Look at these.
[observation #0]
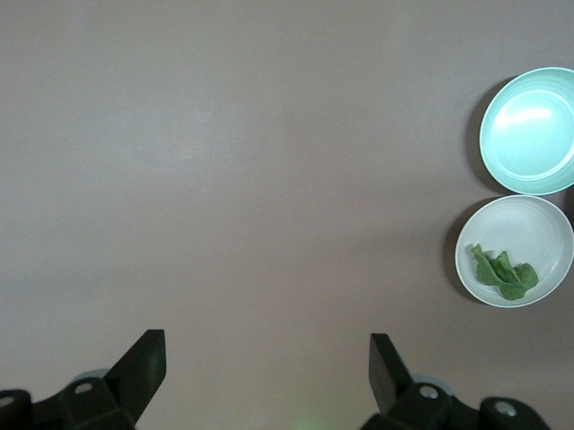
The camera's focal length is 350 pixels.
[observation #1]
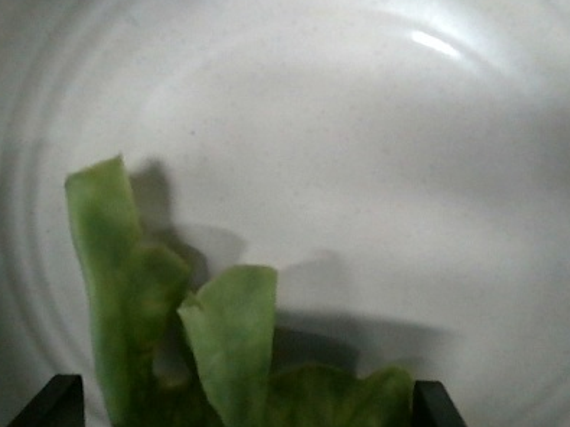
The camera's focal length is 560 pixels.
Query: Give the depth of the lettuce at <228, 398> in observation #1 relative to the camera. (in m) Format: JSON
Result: {"estimate_m": 0.121}
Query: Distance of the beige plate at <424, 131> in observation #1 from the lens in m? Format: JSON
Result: {"estimate_m": 0.128}
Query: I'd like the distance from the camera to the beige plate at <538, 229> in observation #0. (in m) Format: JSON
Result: {"estimate_m": 0.590}
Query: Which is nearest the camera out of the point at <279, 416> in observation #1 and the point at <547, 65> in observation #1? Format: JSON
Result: {"estimate": "point at <547, 65> in observation #1"}
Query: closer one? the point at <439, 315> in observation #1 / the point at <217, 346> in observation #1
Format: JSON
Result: {"estimate": "point at <217, 346> in observation #1"}
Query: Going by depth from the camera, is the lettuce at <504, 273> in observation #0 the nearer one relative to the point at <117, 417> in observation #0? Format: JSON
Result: {"estimate": false}
